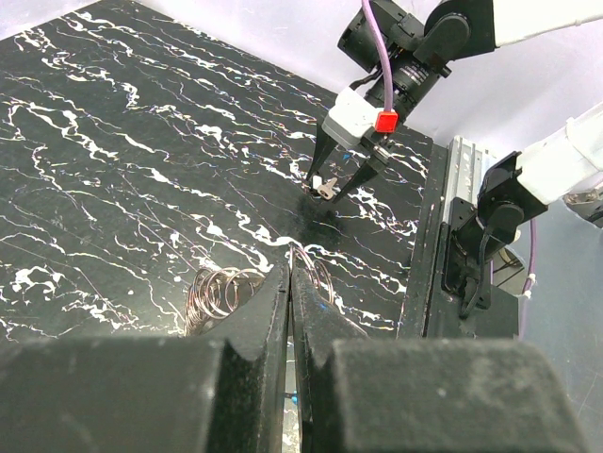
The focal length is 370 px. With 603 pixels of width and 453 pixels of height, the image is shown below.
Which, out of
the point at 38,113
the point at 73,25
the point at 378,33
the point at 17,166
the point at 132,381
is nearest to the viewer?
the point at 132,381

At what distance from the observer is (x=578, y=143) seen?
395mm

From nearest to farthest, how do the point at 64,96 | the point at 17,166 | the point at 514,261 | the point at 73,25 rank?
the point at 17,166
the point at 64,96
the point at 514,261
the point at 73,25

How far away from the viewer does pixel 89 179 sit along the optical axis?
453 mm

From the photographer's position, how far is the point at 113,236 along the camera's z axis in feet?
1.37

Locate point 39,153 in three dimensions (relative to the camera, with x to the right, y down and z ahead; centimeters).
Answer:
(-32.0, -9.5, 45.7)

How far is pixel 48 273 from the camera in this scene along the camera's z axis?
372 mm

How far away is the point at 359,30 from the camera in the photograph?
41.2cm

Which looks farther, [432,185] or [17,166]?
[432,185]

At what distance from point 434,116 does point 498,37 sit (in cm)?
38.2

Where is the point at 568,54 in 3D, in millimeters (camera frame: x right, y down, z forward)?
(444, -284, 591)

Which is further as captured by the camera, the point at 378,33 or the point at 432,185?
the point at 432,185

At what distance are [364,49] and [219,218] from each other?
0.27m

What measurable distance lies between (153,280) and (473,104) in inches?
25.31

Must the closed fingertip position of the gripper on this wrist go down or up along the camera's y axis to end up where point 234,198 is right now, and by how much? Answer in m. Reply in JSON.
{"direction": "up", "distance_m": 0.060}

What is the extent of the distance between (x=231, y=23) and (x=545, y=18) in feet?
1.91

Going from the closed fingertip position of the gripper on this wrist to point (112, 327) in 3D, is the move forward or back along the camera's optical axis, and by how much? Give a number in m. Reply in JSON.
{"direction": "forward", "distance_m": 0.209}

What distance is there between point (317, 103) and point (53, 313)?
0.54m

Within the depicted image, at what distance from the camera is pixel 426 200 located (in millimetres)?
613

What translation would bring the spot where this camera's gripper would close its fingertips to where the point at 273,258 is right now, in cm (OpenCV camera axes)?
(-2.4, 1.7, 30.9)

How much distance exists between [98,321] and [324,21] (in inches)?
24.35

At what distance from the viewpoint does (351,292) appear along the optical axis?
460 mm

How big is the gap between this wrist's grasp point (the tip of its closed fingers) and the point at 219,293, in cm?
27.5

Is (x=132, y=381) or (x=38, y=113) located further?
(x=38, y=113)

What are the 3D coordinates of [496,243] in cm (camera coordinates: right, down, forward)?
(27.8, 2.0, 50.6)

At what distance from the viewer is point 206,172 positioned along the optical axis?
514 millimetres

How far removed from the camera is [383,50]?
373mm
